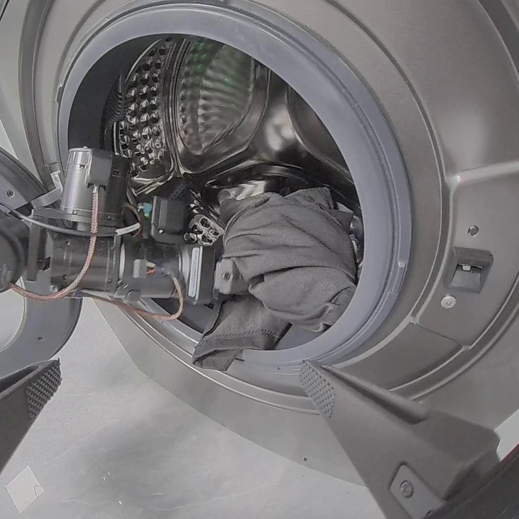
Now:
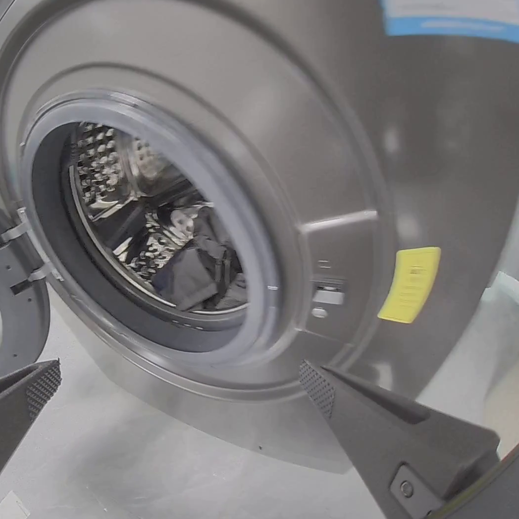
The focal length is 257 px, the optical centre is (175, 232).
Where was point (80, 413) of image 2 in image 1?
[105, 402]
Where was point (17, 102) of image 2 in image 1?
[58, 36]
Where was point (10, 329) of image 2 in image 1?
[35, 308]
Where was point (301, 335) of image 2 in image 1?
[410, 330]
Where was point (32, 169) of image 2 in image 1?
[70, 116]
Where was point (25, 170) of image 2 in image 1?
[63, 118]
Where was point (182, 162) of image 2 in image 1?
[297, 73]
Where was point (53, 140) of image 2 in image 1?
[99, 79]
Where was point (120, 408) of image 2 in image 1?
[149, 401]
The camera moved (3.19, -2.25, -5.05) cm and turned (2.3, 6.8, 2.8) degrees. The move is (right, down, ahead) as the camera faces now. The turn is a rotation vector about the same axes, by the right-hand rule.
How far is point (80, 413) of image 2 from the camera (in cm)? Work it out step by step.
Same point in image 1: (105, 402)
Lens distortion: too large to triangulate
Estimated depth ≈ 56.9 cm
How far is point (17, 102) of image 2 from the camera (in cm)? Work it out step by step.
Same point in image 1: (58, 36)
Lens distortion: too large to triangulate
Estimated depth ≈ 21.7 cm
